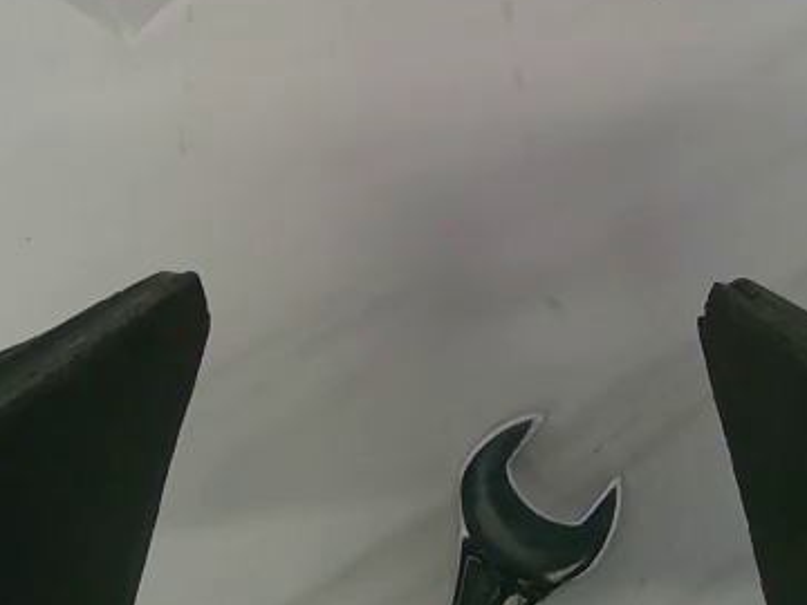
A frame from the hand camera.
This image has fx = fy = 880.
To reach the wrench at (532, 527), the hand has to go right.
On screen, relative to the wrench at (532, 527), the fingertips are higher.
